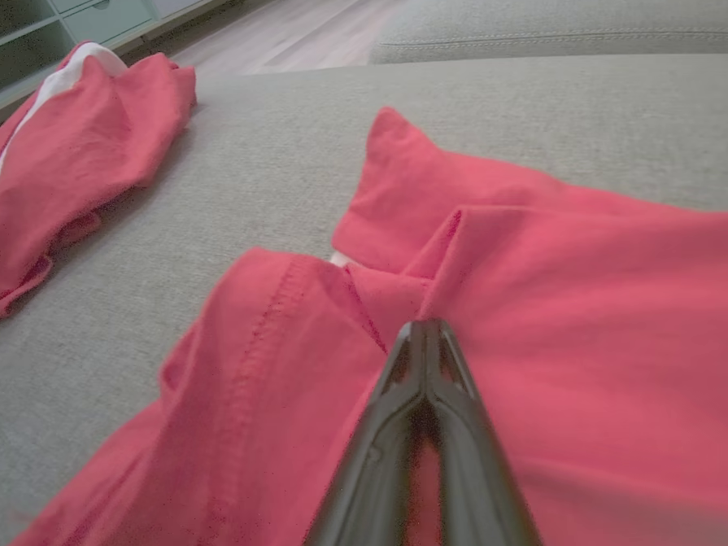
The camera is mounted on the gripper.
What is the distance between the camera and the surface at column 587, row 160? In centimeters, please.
15.4 cm.
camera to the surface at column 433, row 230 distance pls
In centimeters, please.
11.0 cm.
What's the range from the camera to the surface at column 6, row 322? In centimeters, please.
19.4 cm.
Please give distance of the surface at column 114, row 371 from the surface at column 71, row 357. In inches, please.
1.0 in.
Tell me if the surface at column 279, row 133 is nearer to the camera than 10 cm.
No.
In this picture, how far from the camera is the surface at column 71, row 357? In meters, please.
0.163 m.
